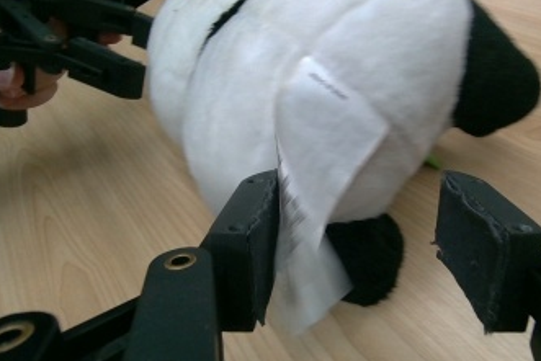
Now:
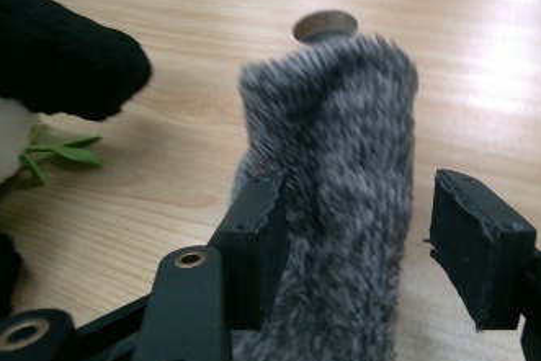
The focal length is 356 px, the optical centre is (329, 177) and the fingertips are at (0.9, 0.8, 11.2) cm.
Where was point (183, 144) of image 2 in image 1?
[526, 169]
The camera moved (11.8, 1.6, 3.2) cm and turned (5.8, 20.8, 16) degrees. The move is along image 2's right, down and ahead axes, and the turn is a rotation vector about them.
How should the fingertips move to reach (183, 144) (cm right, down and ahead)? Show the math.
In image 1: (526, 169)
Lens distortion: small
Without the rotation = (526, 169) rotated by (-5.8, -20.8, -16) degrees = (377, 173)
Parallax in x = 377 - 183 = 194 px
Pixels from centre = 377 - 329 = 48 px
Depth = (focal length × move right - pixels from centre × move ahead) / parallax = (356 × 11.8 - 48 × 3.2) / 194 = (4200.8 - 153.6) / 194 = 4047.2 / 194 = 20.9 cm
Right of the camera = (x - centre x) × depth / focal length = (183 - 329) × 20.9 / 356 = -8.6 cm
Down from the camera = (y - centre y) × depth / focal length = (144 - 177) × 20.9 / 356 = -1.9 cm
From the fingertips = (right, down, depth) - fingertips = (-8.6, -1.9, 20.9) - (0.9, 0.8, 11.2) = (-9.5, -2.7, 9.7) cm
Would the fingertips close on that exact spot? no
